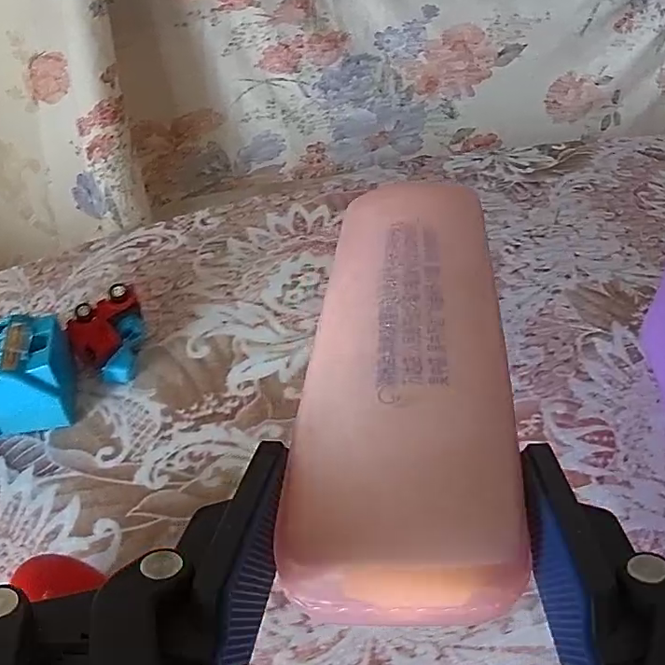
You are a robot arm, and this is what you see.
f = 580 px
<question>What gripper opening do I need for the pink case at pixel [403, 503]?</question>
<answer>About 4.4 cm</answer>
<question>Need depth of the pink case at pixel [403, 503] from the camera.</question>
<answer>About 9.8 cm</answer>
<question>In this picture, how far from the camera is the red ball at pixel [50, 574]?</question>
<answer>About 19.0 cm</answer>
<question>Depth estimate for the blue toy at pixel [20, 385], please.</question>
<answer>About 26.3 cm</answer>
